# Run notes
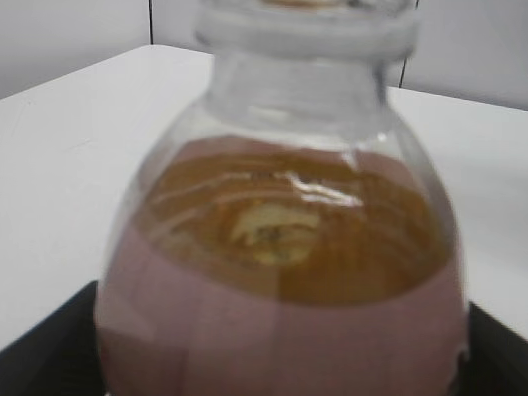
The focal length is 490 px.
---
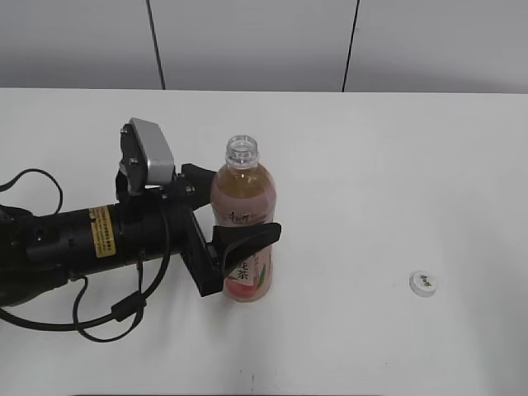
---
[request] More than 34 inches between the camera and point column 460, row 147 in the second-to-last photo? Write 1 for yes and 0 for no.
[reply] 0
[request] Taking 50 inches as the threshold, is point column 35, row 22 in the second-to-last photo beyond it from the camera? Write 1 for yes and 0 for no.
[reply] 0
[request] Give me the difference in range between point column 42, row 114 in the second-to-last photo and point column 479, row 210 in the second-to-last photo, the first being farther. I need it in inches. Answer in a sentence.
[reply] How much farther point column 42, row 114 in the second-to-last photo is than point column 479, row 210 in the second-to-last photo from the camera: 4.0 inches.
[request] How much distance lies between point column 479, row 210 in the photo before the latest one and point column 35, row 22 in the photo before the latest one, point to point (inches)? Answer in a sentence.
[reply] A string stretched from point column 479, row 210 in the photo before the latest one to point column 35, row 22 in the photo before the latest one would measure 21.4 inches.
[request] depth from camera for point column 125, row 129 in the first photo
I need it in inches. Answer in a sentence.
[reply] Looking through the camera, point column 125, row 129 in the first photo is about 19.3 inches away.
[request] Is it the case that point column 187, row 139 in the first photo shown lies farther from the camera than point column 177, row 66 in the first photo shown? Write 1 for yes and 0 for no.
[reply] 0
